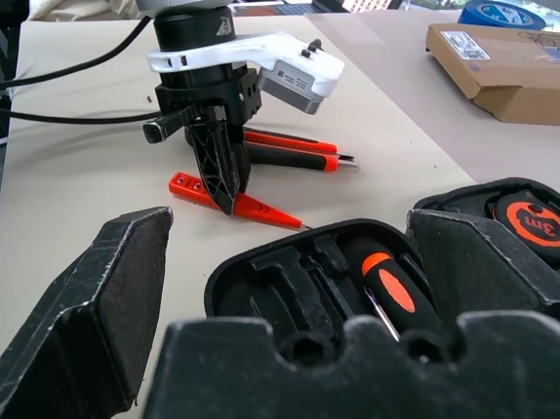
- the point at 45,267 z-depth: 24.3 cm
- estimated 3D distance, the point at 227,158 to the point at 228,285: 8.6 cm
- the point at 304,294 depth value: 22.3 cm
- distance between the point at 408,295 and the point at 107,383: 19.6 cm
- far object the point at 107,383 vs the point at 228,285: the point at 228,285
